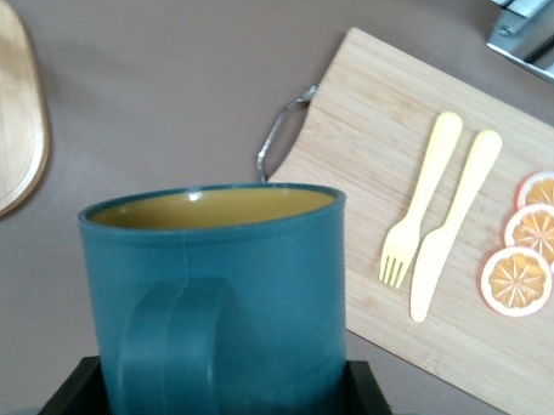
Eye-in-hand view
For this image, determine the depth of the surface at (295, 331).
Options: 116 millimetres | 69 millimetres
116 millimetres
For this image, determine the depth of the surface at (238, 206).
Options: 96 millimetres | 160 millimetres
160 millimetres
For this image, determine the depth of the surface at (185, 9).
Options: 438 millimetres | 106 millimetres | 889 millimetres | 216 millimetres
438 millimetres
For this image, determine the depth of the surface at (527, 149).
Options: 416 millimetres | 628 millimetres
416 millimetres
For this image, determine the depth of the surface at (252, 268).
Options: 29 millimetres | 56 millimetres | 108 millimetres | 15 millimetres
108 millimetres
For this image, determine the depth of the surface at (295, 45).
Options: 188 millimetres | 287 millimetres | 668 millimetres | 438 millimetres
438 millimetres
